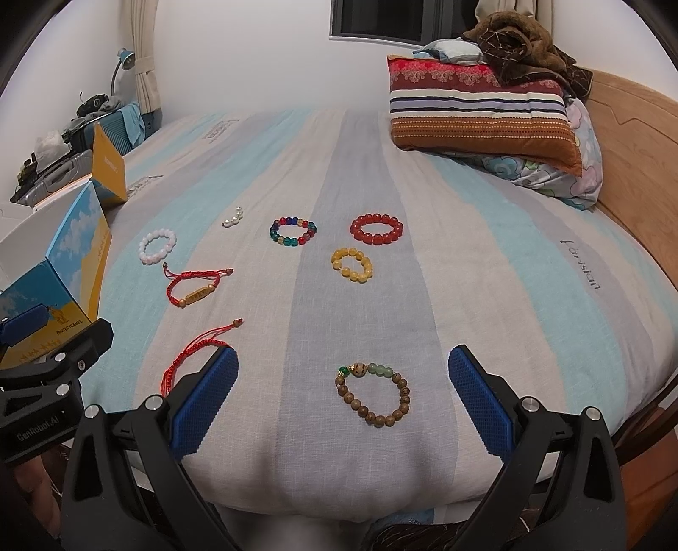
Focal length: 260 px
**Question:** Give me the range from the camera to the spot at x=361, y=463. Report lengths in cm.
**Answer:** Depth: 15.5 centimetres.

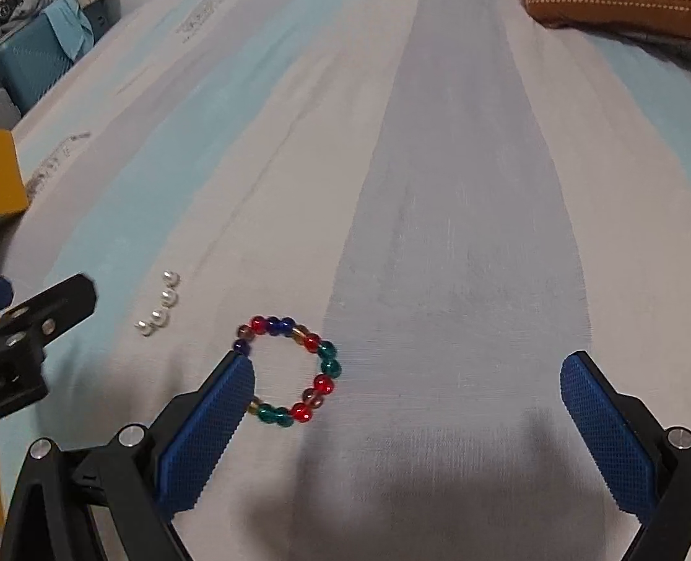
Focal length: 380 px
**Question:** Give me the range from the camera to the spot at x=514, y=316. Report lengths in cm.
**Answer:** Depth: 19.4 centimetres.

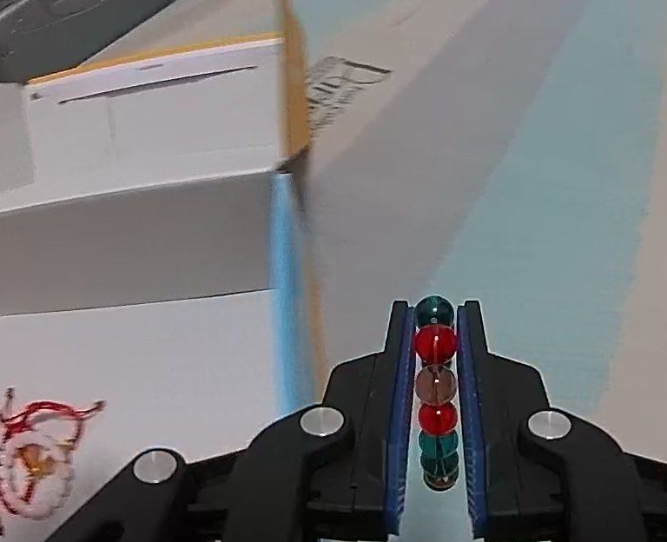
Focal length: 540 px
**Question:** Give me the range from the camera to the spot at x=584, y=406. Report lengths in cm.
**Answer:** Depth: 32.0 centimetres.

